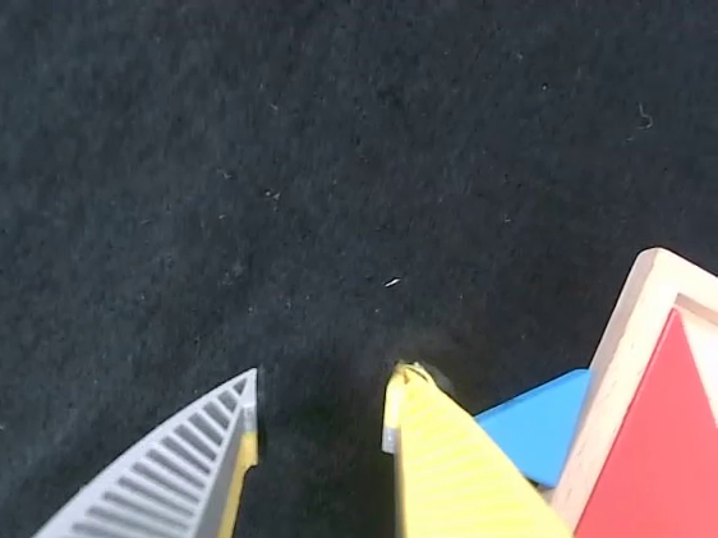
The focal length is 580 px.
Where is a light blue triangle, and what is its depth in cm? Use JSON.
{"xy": [533, 419], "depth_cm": 15.7}
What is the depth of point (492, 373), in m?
0.162
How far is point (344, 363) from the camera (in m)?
0.158
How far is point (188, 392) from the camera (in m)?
0.153
